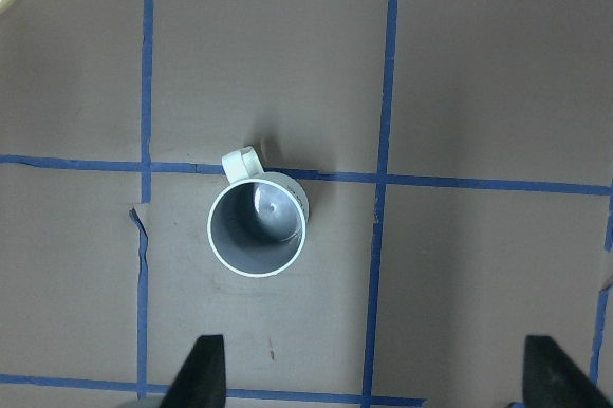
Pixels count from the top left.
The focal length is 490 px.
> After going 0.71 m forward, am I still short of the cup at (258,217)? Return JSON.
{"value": false}
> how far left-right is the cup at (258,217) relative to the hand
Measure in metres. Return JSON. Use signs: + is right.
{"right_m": -0.092}
